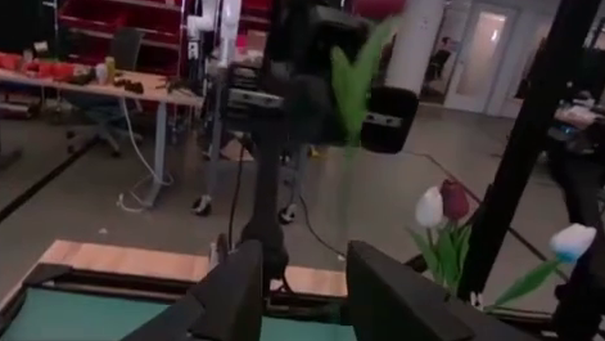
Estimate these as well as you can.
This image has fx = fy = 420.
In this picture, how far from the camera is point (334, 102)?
34.0 cm
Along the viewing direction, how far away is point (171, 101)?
256.9 cm
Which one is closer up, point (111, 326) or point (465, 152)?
point (111, 326)
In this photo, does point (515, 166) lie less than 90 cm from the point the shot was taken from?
yes
